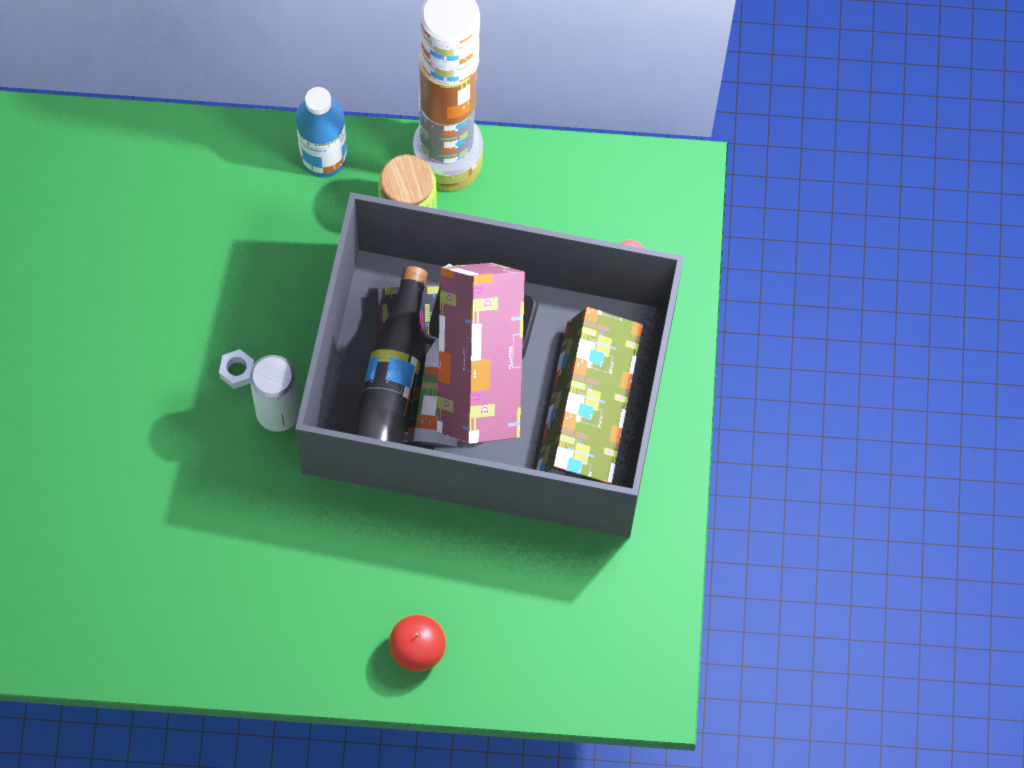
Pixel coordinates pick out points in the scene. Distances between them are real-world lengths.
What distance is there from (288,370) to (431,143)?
0.337 m

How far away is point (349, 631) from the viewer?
3.944 m

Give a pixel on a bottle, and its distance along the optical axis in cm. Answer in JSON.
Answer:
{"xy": [394, 365], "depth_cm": 395.3}

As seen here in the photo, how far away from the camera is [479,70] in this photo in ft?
15.411

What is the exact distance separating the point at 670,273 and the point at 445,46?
0.428 meters

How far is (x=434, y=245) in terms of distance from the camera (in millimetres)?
4033

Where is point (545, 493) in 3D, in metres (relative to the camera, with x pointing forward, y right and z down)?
(3.889, 0.039, 0.127)

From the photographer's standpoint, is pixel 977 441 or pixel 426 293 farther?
pixel 977 441

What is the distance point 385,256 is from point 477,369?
0.331 m

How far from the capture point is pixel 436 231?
398.9 centimetres

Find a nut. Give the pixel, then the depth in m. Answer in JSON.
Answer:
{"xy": [234, 359], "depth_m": 4.041}

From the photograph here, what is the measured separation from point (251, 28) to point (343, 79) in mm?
193

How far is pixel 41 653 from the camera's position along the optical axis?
3.930m

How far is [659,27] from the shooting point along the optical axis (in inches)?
178.11

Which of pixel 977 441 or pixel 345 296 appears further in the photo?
pixel 977 441

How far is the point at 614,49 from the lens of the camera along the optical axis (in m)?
4.600

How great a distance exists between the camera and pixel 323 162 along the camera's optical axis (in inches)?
160.92

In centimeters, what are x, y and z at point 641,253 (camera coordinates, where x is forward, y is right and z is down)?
(392.5, 15.2, -15.3)

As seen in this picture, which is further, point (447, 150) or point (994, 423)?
point (994, 423)
